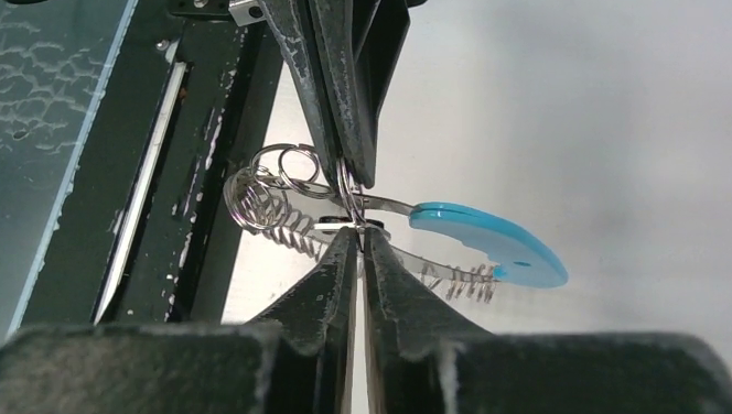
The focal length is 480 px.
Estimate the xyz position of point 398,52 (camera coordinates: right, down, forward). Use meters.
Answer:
(0.012, -0.058, 0.176)

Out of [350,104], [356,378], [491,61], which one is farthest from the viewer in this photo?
[491,61]

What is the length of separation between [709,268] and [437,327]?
319 mm

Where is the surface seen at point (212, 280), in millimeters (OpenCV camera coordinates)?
(-121, 57, 374)

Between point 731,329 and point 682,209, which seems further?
point 682,209

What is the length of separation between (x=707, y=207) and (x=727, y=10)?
0.533 feet

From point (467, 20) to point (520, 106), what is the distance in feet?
0.291

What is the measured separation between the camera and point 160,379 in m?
0.032

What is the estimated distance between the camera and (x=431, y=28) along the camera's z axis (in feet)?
1.276

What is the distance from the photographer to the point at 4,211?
0.399 meters

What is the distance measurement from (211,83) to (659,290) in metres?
0.377

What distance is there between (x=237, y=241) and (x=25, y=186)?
0.646 ft

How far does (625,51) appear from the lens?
0.359m

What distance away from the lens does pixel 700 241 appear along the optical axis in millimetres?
317

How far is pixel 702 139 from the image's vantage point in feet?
1.094

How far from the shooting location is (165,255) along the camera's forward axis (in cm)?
36.8

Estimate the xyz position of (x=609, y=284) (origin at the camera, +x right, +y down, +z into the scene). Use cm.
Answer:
(16.2, 5.2, 31.8)

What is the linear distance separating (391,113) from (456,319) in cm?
30.6

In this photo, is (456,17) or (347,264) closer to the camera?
(347,264)

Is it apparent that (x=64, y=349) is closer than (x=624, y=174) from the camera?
Yes

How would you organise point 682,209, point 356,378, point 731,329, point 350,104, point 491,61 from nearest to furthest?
point 356,378 < point 350,104 < point 731,329 < point 682,209 < point 491,61

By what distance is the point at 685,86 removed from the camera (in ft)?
1.133

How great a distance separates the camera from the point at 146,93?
411mm
